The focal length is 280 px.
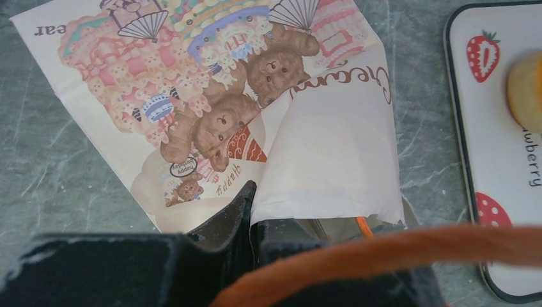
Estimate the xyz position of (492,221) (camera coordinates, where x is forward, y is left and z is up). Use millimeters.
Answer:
(327, -267, -80)

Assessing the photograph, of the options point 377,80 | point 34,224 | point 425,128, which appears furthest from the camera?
point 425,128

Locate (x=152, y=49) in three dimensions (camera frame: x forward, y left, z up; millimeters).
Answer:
(298, 128, 115)

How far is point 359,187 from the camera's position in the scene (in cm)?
14.0

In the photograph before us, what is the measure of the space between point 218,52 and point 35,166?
0.224 m

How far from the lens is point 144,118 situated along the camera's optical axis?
292 millimetres

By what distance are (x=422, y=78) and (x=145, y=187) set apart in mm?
345

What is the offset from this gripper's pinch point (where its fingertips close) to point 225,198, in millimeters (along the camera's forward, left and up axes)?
(132, 40, -27)

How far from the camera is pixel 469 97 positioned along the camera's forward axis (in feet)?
1.102

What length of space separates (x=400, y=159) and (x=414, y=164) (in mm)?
19

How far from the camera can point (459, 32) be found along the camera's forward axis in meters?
0.340

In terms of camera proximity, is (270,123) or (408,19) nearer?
(270,123)

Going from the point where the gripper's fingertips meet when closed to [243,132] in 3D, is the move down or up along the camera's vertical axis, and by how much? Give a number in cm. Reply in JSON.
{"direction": "up", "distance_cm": 4.2}

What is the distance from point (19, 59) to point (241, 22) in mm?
237

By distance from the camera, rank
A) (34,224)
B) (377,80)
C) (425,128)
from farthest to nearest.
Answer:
(425,128)
(34,224)
(377,80)

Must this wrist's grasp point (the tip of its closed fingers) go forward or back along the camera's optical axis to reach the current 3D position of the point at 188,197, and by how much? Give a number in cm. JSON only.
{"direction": "forward", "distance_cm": 13.5}

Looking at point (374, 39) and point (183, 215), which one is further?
point (374, 39)

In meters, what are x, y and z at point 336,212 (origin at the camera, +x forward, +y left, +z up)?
(0.129, -0.031, -0.027)

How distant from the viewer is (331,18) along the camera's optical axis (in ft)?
1.072

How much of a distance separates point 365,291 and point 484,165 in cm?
39.1

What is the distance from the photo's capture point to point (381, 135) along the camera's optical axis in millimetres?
159

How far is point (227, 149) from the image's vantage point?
29.2cm

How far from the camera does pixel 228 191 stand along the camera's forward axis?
28.4 cm

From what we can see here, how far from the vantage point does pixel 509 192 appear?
33.3cm

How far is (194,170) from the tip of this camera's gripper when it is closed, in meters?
0.157

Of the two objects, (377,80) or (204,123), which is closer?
(377,80)

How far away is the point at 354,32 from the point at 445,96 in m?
0.137
